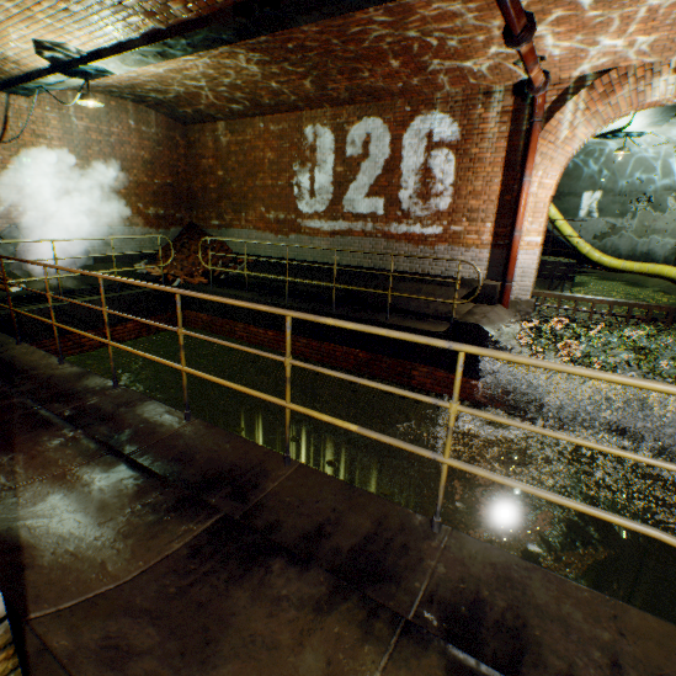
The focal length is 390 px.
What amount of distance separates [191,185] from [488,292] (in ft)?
32.5

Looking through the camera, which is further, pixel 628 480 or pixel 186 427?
pixel 628 480

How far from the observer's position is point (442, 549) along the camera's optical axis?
8.31ft

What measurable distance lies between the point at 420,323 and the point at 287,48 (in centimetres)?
551

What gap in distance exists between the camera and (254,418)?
1049 centimetres

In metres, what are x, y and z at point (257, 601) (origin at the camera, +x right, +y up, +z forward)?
(-0.41, -1.34, 1.98)

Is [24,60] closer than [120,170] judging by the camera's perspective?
Yes

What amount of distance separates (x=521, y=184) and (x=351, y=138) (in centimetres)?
414

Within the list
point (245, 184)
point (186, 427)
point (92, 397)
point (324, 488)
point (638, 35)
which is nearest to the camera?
point (324, 488)

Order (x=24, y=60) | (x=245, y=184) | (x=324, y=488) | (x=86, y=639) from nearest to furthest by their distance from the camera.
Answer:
1. (x=86, y=639)
2. (x=324, y=488)
3. (x=24, y=60)
4. (x=245, y=184)

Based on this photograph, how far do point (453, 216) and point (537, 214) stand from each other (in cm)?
164

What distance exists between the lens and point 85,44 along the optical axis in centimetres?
620

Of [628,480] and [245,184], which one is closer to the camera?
[628,480]

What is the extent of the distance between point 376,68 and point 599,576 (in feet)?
33.5

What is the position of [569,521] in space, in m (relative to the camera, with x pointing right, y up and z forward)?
(4.07, -3.25, 7.17)

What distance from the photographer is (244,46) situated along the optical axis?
657cm

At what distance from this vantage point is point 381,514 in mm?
2798

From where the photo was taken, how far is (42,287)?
8832mm

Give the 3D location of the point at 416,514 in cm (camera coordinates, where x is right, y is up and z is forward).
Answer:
(55, -125, 282)

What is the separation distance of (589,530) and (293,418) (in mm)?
6235

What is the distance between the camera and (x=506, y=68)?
286 inches

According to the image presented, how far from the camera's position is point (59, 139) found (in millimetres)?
9394

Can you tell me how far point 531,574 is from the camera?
240 cm
